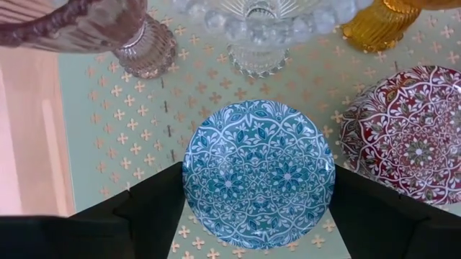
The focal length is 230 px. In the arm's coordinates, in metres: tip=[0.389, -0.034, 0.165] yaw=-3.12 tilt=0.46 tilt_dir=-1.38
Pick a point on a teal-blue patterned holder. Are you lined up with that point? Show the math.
Teal-blue patterned holder: pixel (260, 168)
Spot straight below the gripper: (254, 172)
Error right in the picture ≈ 0.003 m
Error up in the picture ≈ 0.003 m
Picture right, in the arm's axes = (cos(yaw), sin(yaw)) = (cos(-3.12), sin(-3.12)) = (-1.000, -0.022)
Picture up, in the arm's axes = (-sin(yaw), cos(yaw)) = (0.022, -1.000)
Move = error right × picture right + error up × picture up = 0.003 × (-1.000, -0.022) + 0.003 × (0.022, -1.000) = (-0.003, -0.003) m
Goal = tip + move = (0.389, -0.034) + (-0.003, -0.003) = (0.386, -0.037) m
Distance to move = √((-0.003)² + (-0.003)²) = 0.004 m
Lined up (within 0.02 m)? 0.004 < 0.02, so yes
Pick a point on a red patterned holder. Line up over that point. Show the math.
Red patterned holder: pixel (410, 133)
Spot straight below the gripper: (254, 172)
Error right in the picture ≈ 0.067 m
Error up in the picture ≈ 0.017 m
Picture right, in the arm's axes = (cos(yaw), sin(yaw)) = (cos(-3.12), sin(-3.12)) = (-1.000, -0.022)
Picture up, in the arm's axes = (-sin(yaw), cos(yaw)) = (0.022, -1.000)
Move = error right × picture right + error up × picture up = 0.067 × (-1.000, -0.022) + 0.017 × (0.022, -1.000) = (-0.067, -0.018) m
Goal = tip + move = (0.389, -0.034) + (-0.067, -0.018) = (0.322, -0.052) m
Distance to move = √((-0.067)² + (-0.018)²) = 0.069 m
Lined up before moving (within 0.02 m)? 0.069 ≥ 0.02, so no
